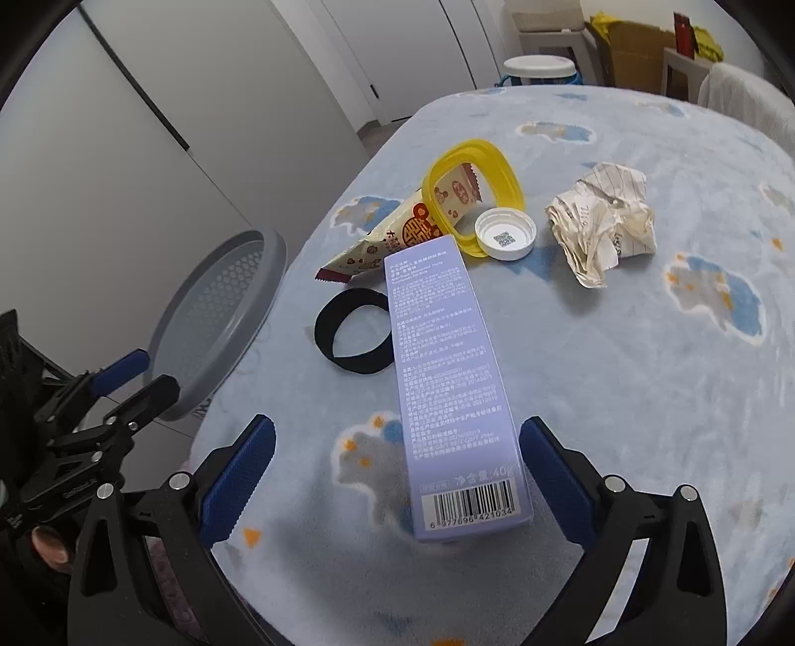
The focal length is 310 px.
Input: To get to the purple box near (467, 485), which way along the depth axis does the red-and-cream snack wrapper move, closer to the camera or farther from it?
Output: closer
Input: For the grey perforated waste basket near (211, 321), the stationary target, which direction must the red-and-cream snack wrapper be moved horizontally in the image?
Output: left
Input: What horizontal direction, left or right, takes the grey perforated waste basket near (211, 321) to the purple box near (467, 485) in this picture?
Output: right
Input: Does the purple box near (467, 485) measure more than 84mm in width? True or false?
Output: False.
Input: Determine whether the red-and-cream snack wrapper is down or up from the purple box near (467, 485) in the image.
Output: up
